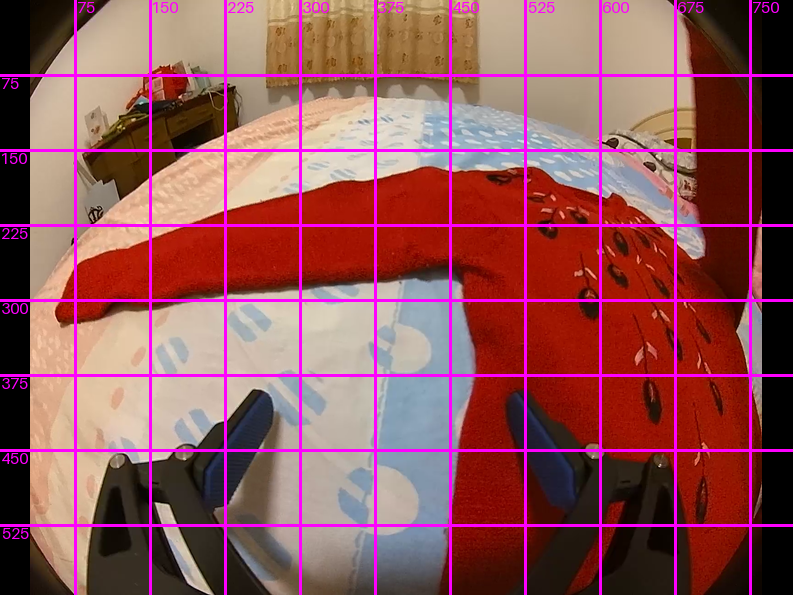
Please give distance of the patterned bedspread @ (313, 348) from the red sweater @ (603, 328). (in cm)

That's roughly 17.0 centimetres.

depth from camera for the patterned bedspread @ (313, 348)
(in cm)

13.6 centimetres, roughly.

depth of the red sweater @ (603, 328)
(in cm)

Around 13.5 centimetres.

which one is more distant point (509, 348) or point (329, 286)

Point (329, 286) is the more distant one.

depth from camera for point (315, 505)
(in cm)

I'd estimate 8.7 centimetres.

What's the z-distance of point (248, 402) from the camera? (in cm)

9.4 centimetres or so.

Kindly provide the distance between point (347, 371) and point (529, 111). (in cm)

I get 223.3 centimetres.

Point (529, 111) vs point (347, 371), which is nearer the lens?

Point (347, 371) is in front.

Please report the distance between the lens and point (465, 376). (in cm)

It's roughly 12.5 centimetres from the lens.

